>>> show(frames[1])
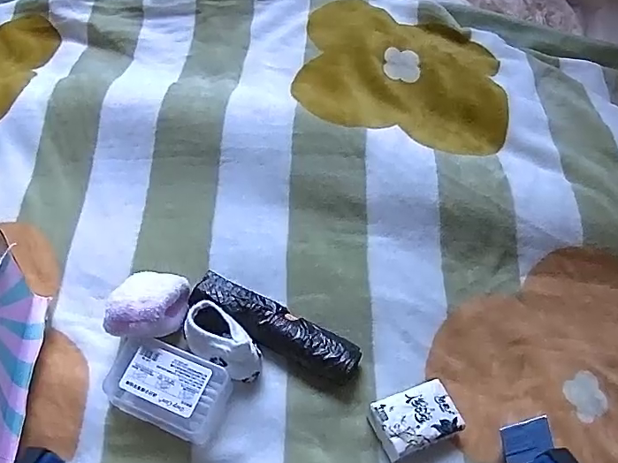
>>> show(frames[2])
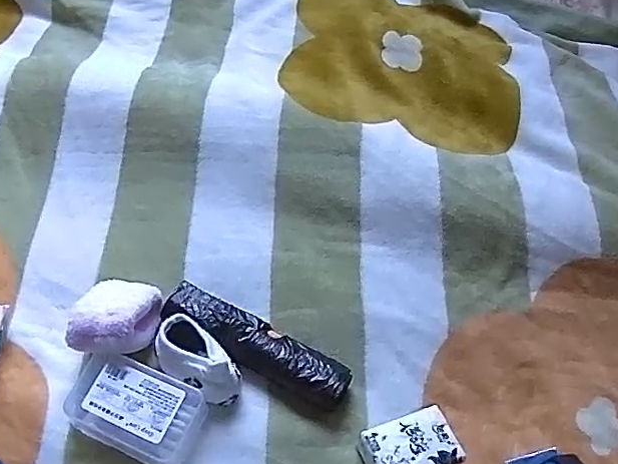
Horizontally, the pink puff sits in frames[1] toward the left.
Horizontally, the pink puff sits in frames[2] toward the left.
